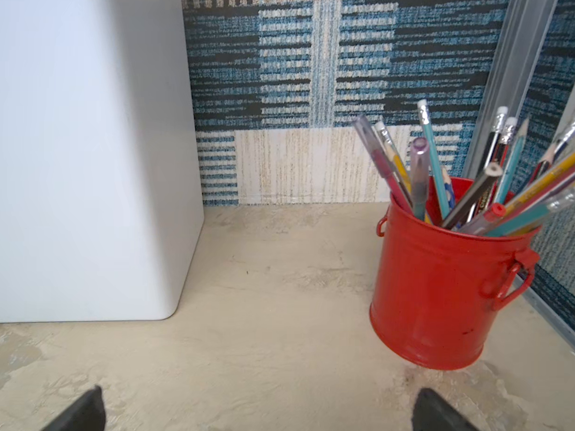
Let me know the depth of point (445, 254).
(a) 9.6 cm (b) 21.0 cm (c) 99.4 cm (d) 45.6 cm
b
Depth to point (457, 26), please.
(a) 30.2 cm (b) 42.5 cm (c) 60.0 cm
b
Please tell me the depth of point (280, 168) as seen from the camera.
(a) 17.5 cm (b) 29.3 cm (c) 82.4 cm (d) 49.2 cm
d
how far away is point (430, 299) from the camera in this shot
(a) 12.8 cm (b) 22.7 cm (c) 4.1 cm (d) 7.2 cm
b
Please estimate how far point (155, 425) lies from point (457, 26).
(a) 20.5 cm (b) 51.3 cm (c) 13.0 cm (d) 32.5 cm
b
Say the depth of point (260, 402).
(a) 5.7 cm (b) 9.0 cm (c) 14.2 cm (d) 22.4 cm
d
